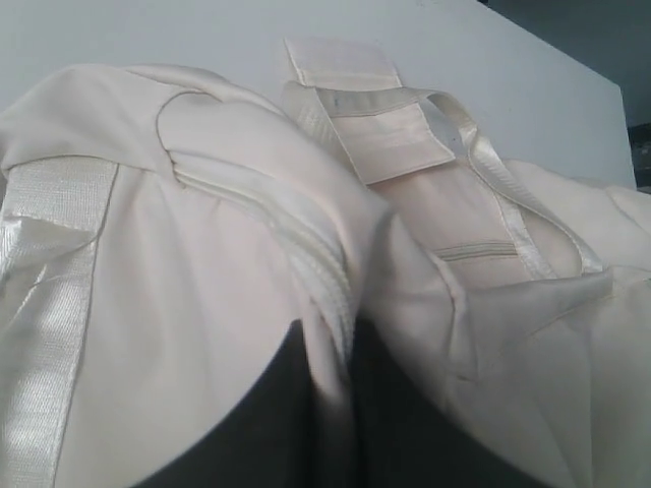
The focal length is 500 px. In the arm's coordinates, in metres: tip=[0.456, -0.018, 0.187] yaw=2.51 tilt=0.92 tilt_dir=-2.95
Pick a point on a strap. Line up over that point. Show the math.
Strap: pixel (57, 197)
Where the gripper would land: (141, 355)
Offset right in the image ≈ -0.034 m
Offset up in the image ≈ 0.062 m
Image right, in the arm's axes = (cos(yaw), sin(yaw)) = (cos(2.51), sin(2.51)) = (-0.807, 0.590)
Image up, in the arm's axes = (-sin(yaw), cos(yaw)) = (-0.590, -0.807)
Move = offset right × image right + offset up × image up = -0.034 × (-0.807, 0.590) + 0.062 × (-0.590, -0.807) = (-0.009, -0.070) m
Target = tip + move = (0.456, -0.018) + (-0.009, -0.070) = (0.447, -0.088) m
Distance to move = √((-0.009)² + (-0.070)²) = 0.071 m
Lined up to begin with (within 0.02 m)? 0.071 ≥ 0.02, so no
